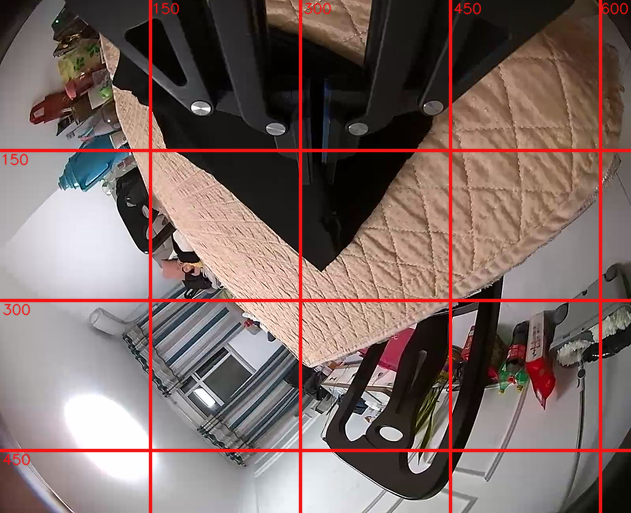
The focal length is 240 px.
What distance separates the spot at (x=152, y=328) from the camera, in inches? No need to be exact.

The spot at (x=152, y=328) appears at a camera distance of 139 in.

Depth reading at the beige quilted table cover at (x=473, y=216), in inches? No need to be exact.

The distance from the camera to the beige quilted table cover at (x=473, y=216) is 4 in.

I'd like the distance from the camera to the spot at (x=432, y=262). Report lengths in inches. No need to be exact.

The distance from the camera to the spot at (x=432, y=262) is 6 in.

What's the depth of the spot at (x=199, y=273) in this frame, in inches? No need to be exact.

The spot at (x=199, y=273) has a depth from the camera of 128 in.

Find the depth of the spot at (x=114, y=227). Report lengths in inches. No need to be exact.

The distance from the camera to the spot at (x=114, y=227) is 85 in.

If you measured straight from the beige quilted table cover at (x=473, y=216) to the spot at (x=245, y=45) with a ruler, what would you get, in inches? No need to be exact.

The actual distance between the beige quilted table cover at (x=473, y=216) and the spot at (x=245, y=45) is close to 5 in.

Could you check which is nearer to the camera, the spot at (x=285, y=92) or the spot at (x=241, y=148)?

Looking at the spot at (x=285, y=92) and the spot at (x=241, y=148), what sits nearer the lens is the spot at (x=285, y=92).

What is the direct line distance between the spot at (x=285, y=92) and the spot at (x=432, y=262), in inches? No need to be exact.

The distance of the spot at (x=285, y=92) from the spot at (x=432, y=262) is about 5 in.

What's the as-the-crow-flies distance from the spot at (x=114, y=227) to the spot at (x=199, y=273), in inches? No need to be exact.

The spot at (x=114, y=227) and the spot at (x=199, y=273) sit about 58 in from each other.

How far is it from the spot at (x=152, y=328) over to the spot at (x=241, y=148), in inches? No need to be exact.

In the real scene, the spot at (x=152, y=328) and the spot at (x=241, y=148) are separated by 191 in, point to point.

